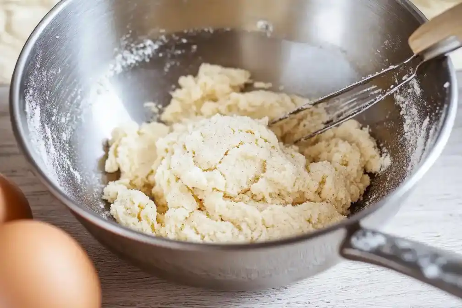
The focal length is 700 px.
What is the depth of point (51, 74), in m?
0.355
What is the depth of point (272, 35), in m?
0.408
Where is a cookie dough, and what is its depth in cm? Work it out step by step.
Location: (234, 165)
Endpoints: (105, 167), (380, 165)
Apparent span = sqrt((380 - 105)**2 + (167 - 165)**2) = 275 px
Physical span ~ 14.0 cm
Depth = focal length * physical span / apparent span = 700 * 14.0 / 275 = 35.6 cm
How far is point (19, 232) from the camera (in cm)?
28.9
